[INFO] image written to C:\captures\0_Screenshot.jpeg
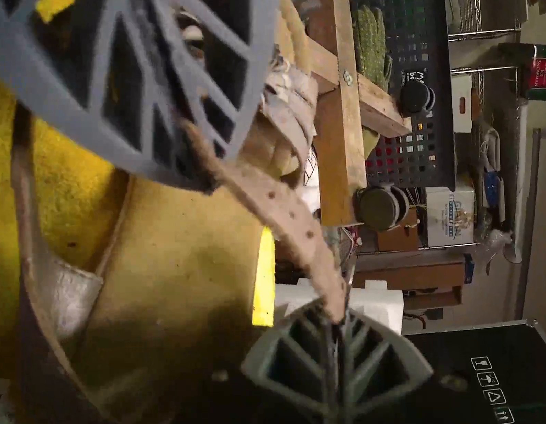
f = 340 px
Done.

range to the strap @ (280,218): 0.07 meters
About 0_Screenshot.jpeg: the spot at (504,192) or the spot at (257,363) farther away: The spot at (504,192)
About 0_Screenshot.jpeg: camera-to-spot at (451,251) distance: 2.48 meters
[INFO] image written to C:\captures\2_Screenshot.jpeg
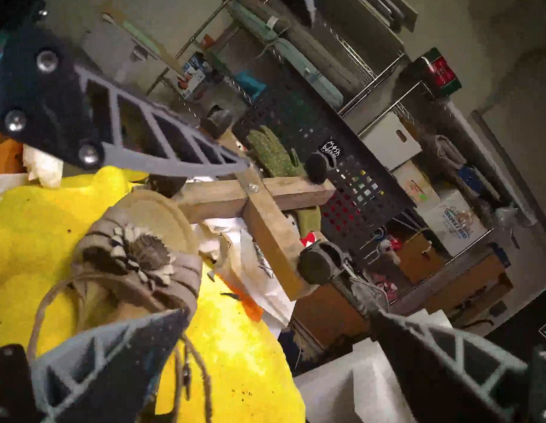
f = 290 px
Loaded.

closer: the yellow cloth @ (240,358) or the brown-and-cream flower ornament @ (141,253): The brown-and-cream flower ornament
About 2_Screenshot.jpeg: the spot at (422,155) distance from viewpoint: 2.03 meters
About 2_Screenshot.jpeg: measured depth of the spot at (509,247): 2.24 meters
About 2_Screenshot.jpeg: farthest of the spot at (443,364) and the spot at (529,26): The spot at (529,26)
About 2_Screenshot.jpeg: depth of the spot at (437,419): 0.06 meters
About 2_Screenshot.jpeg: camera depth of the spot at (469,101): 2.10 meters
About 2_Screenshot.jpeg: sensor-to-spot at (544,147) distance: 2.01 meters
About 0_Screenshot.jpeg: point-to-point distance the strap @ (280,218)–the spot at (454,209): 2.28 meters
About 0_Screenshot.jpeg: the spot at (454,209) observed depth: 2.02 meters
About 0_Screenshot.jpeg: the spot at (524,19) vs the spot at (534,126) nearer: The spot at (524,19)
